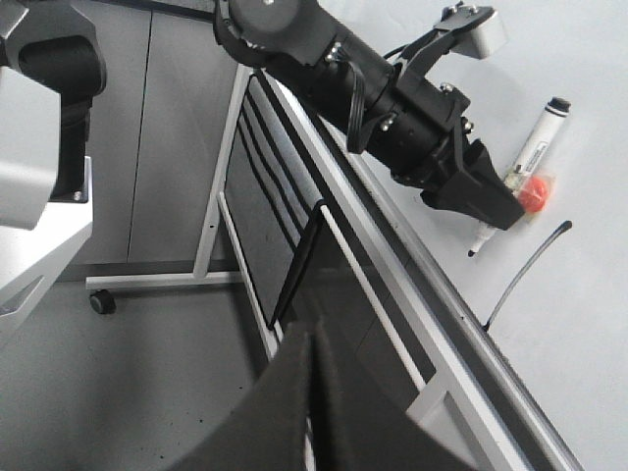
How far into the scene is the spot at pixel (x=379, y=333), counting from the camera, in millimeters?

The spot at pixel (x=379, y=333) sits about 554 millimeters away.

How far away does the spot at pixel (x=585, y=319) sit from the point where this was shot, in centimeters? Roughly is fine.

That's 32 centimeters.

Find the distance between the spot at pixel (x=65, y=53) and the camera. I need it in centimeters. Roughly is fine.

Roughly 41 centimeters from the viewpoint.

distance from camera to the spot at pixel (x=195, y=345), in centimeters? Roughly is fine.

Somewhere near 128 centimeters.

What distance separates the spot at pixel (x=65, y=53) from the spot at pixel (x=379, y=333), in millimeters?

Around 418 millimeters.

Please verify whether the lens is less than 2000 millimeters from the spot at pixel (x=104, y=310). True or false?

True

